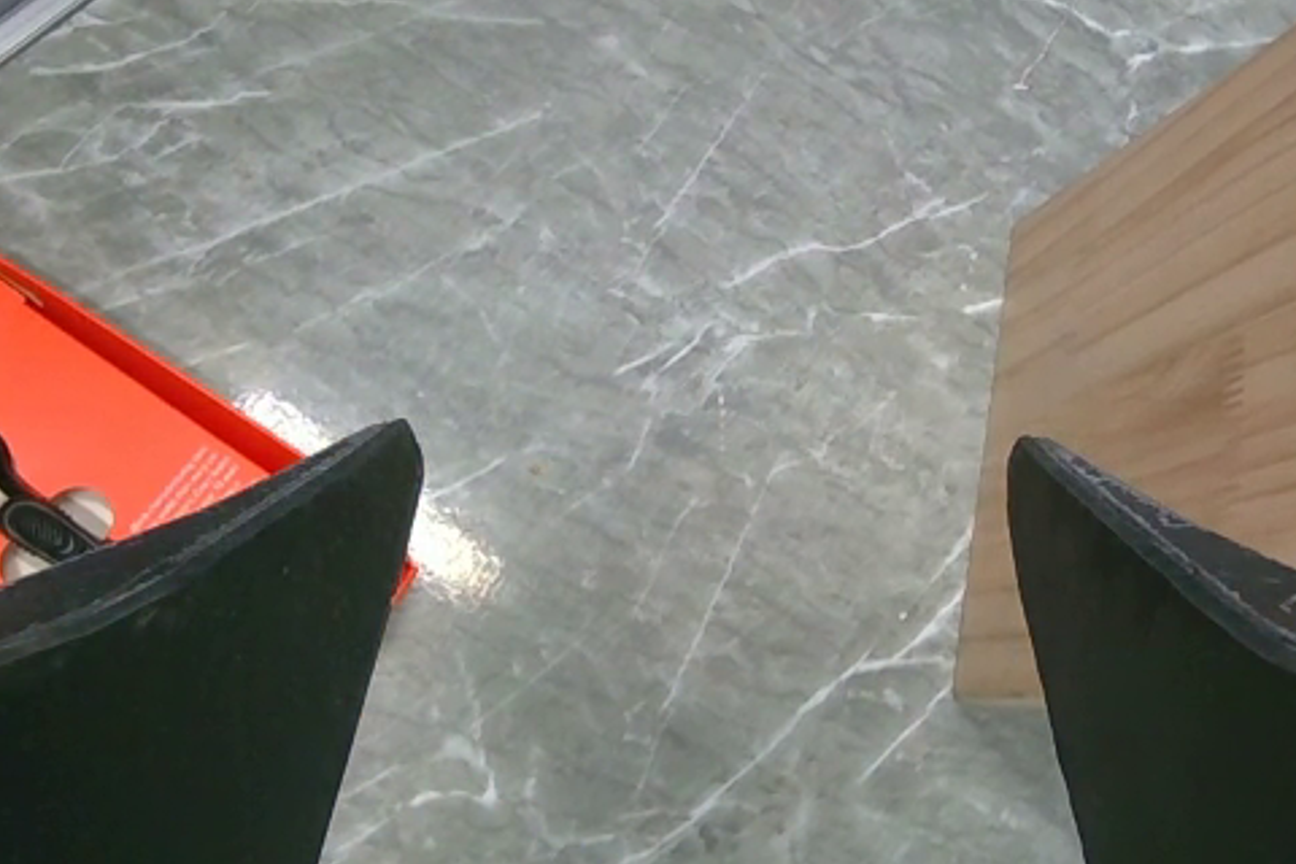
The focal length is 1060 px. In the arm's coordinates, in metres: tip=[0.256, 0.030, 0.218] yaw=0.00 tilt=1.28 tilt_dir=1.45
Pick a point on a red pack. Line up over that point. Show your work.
Red pack: pixel (52, 409)
Where the gripper would land: (476, 611)
Offset right in the picture ≈ -0.125 m
Offset up in the picture ≈ 0.046 m
Picture right, in the arm's axes = (cos(yaw), sin(yaw)) = (cos(0.00), sin(0.00)) = (1.000, 0.000)
Picture up, in the arm's axes = (-sin(yaw), cos(yaw)) = (0.000, 1.000)
Move = offset right × picture right + offset up × picture up = -0.125 × (1.000, 0.000) + 0.046 × (0.000, 1.000) = (-0.125, 0.046) m
Target = tip + move = (0.256, 0.030) + (-0.125, 0.046) = (0.131, 0.076) m
Length of the move = √((-0.125)² + 0.046²) = 0.133 m
Lined up to begin with (within 0.02 m)? 0.133 ≥ 0.02, so no
